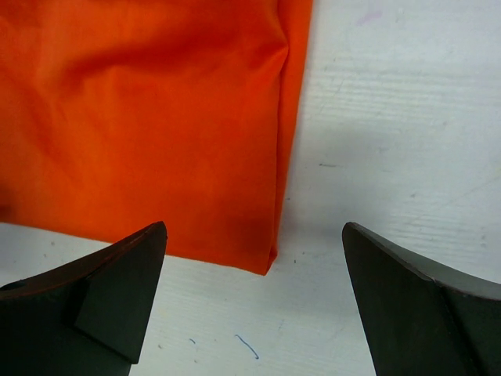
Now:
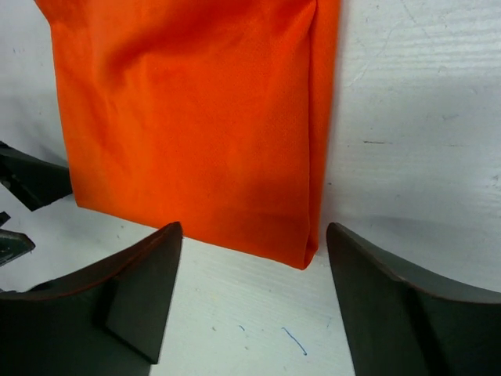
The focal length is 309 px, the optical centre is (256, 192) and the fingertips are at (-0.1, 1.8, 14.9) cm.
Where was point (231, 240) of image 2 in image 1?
[195, 249]
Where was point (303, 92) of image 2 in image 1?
[273, 120]
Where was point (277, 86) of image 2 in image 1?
[250, 112]
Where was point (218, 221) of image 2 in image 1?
[183, 231]
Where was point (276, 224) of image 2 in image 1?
[242, 233]
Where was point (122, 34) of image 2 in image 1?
[92, 45]
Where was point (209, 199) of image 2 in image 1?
[175, 210]
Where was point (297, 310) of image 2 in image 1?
[252, 316]
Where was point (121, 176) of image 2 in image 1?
[68, 187]
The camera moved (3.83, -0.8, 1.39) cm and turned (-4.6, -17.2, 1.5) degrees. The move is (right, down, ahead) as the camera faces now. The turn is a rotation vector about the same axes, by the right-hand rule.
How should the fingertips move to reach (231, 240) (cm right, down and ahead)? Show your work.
In image 1: (195, 249)
Lens distortion: small
With the camera's turn undone = (195, 249) rotated by (4.6, 17.2, -1.5) degrees = (290, 223)
Disparity in x = 290 - 231 = 59 px
Pixels from centre = 290 - 256 = 34 px
Depth = (focal length * move right - pixels from centre * move ahead) / disparity = (309 * 3.83 - 34 * 1.39) / 59 = (1183.47 - 47.26) / 59 = 1136.21 / 59 = 19.3 cm
Right of the camera = (x - centre x) * depth / focal length = (231 - 256) * 19.3 / 309 = -1.6 cm
Down from the camera = (y - centre y) * depth / focal length = (240 - 192) * 19.3 / 309 = 3.0 cm
From the fingertips = (right, down, depth) - fingertips = (-1.6, 3.0, 19.3) - (-0.1, 1.8, 14.9) = (-1.5, 1.2, 4.4) cm
Between the fingers? no
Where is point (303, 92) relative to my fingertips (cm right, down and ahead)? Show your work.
In image 1: (273, 120)
Lens distortion: small
With the camera's turn undone = (273, 120) rotated by (4.6, 17.2, -1.5) degrees = (370, 86)
Disparity in x = 370 - 303 = 67 px
Pixels from centre = 370 - 256 = 114 px
Depth = (focal length * move right - pixels from centre * move ahead) / disparity = (309 * 3.83 - 114 * 1.39) / 67 = (1183.47 - 158.46) / 67 = 1025.01 / 67 = 15.3 cm
Right of the camera = (x - centre x) * depth / focal length = (303 - 256) * 15.3 / 309 = 2.3 cm
Down from the camera = (y - centre y) * depth / focal length = (92 - 192) * 15.3 / 309 = -5.0 cm
From the fingertips = (right, down, depth) - fingertips = (2.3, -5.0, 15.3) - (-0.1, 1.8, 14.9) = (2.4, -6.8, 0.4) cm
Between the fingers? no
